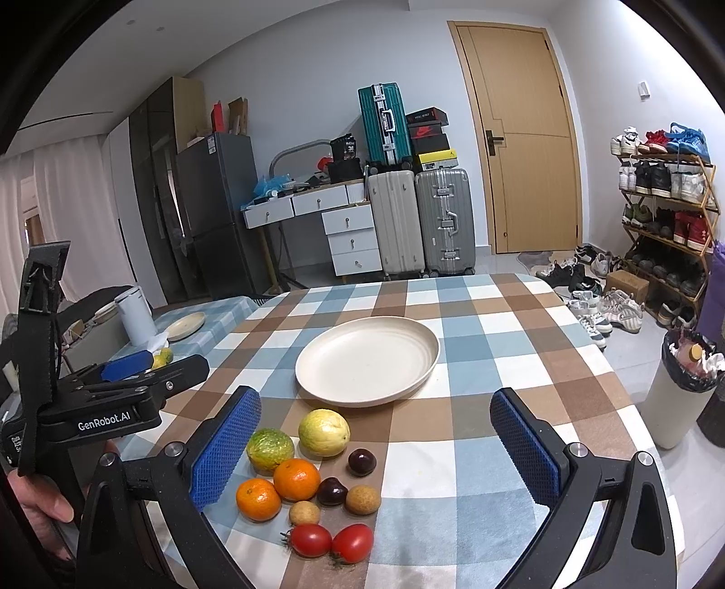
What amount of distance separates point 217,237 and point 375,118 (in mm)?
1510

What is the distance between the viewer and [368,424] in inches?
11.40

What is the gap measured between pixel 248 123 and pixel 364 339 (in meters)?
2.617

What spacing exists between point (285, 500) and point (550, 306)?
1.648 feet

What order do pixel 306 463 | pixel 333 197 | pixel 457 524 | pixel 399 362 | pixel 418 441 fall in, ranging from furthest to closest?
pixel 333 197, pixel 399 362, pixel 418 441, pixel 306 463, pixel 457 524

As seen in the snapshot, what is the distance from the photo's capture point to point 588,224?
1.874 m

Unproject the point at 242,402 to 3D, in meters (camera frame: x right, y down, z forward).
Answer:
(-0.052, 0.035, 0.097)

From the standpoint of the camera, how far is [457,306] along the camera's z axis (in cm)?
50.1

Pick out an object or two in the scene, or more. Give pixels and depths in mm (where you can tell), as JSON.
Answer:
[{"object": "green citrus", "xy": [270, 449], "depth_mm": 223}, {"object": "empty cream plate", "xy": [367, 360], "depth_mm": 392}, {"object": "yellow citrus", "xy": [324, 432], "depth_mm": 238}, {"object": "bin", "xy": [680, 390]}]

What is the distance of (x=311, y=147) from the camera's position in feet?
6.530

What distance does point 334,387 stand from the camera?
35.3 centimetres

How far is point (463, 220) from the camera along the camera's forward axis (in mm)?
1667

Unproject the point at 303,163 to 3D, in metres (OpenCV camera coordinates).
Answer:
(-0.610, -1.278, 2.070)

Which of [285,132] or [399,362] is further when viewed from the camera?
[285,132]

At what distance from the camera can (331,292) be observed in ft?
2.261

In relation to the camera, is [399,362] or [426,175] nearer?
[399,362]

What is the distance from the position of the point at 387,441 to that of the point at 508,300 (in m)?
0.366

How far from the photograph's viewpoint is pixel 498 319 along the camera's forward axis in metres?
0.437
